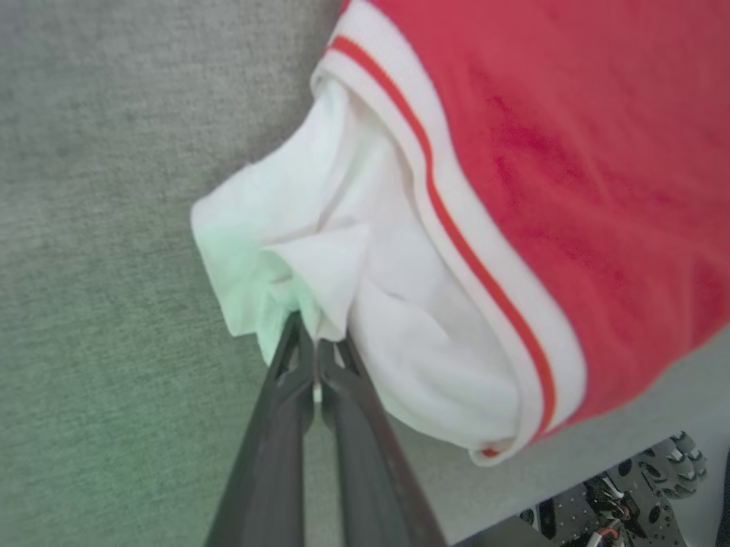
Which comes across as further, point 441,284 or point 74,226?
point 441,284

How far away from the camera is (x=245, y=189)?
91mm

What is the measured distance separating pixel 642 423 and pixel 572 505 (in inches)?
14.84

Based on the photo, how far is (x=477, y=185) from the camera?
11.8 centimetres

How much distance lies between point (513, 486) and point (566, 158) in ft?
0.48

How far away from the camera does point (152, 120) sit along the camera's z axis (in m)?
0.09

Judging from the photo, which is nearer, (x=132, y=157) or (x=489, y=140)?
(x=132, y=157)

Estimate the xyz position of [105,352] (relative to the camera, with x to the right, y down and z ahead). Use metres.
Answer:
(-0.070, 0.022, 0.093)

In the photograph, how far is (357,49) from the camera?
0.09 m

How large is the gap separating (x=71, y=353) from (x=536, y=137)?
0.15 m

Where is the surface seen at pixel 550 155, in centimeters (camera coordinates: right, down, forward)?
(6.0, -3.9, 12.8)

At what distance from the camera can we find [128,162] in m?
0.09

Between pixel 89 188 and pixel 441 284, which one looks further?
pixel 441 284

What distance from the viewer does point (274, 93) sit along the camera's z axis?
0.10 m

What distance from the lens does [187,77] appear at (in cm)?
9.1

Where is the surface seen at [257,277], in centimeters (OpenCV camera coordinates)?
(-2.8, 0.1, 9.6)

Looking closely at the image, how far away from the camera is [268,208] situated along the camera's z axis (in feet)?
0.30

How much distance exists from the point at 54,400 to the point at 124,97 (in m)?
0.08

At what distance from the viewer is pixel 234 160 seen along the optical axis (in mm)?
99

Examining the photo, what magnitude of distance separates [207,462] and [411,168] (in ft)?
0.35

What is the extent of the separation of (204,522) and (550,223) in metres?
0.15
